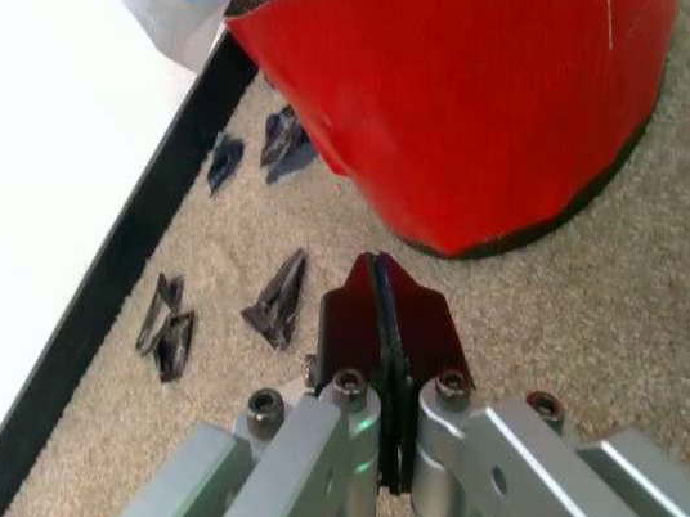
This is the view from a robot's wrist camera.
> Distance from camera: which is greater, the bin at pixel (x=470, y=95) or the spot at (x=157, y=407)?
the spot at (x=157, y=407)
> The spot at (x=619, y=142) and the bin at pixel (x=470, y=95): distance?
3.6 in
> The spot at (x=246, y=319) vs the spot at (x=175, y=273), which is nearer the lens?
the spot at (x=246, y=319)
> Give me the range from the camera to the spot at (x=170, y=349).
14.7 in
> Estimate the distance from the camera to the spot at (x=619, y=142).
7.8 in
> What depth would a depth sensor at the camera report for the spot at (x=140, y=270)?
18.2 in
> Where along the depth axis is the spot at (x=641, y=100), counting from the camera?
7.7 in
> Measure the spot at (x=641, y=100) to the spot at (x=157, y=407), straight line.
14.9 in
